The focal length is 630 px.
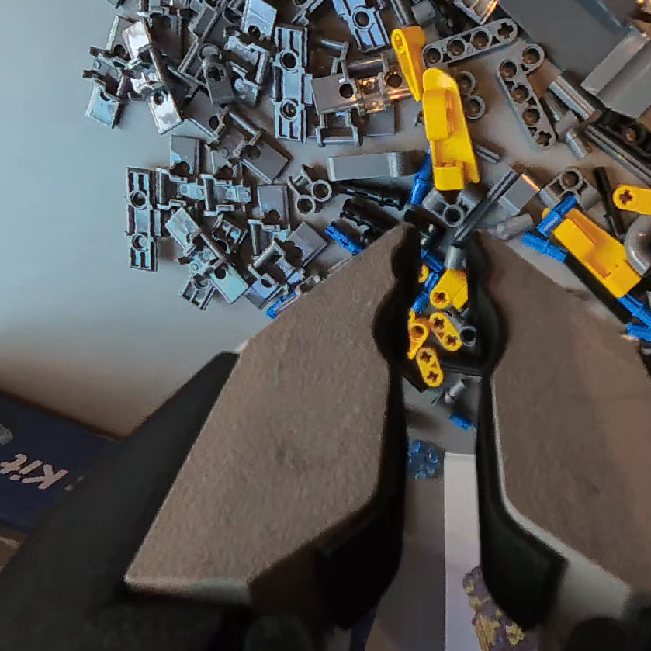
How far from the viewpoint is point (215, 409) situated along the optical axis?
91mm

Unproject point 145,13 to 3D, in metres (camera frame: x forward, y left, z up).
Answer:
(0.222, 0.057, 0.106)

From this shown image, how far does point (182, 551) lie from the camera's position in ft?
0.239

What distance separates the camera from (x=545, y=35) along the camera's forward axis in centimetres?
17.9

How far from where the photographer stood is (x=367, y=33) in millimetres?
200

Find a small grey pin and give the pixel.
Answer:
[456,257]

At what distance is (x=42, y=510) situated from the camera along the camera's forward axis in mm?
241

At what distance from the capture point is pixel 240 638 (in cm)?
6.6

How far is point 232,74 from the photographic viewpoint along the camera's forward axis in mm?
214

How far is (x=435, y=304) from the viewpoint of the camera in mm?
217
